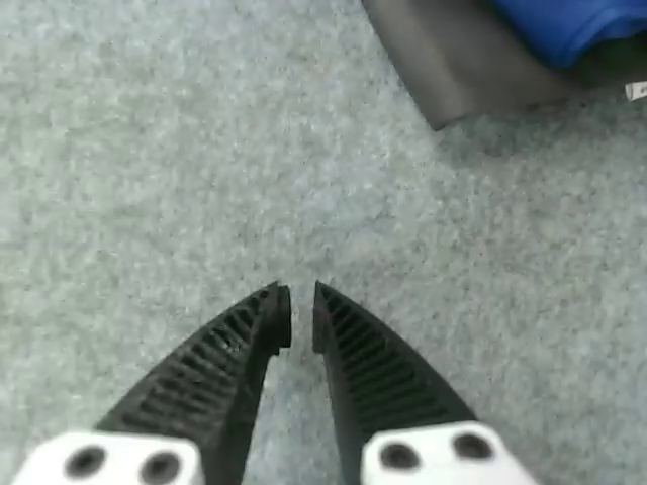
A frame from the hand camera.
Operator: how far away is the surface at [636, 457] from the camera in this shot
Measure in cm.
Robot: 13.7 centimeters
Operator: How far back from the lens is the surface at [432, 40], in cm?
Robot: 12.6 centimeters
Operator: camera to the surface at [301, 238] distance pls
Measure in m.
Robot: 0.136 meters
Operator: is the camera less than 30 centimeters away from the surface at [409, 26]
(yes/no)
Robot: yes
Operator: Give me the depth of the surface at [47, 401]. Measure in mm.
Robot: 127 millimeters
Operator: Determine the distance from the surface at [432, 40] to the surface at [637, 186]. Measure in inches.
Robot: 3.2 inches
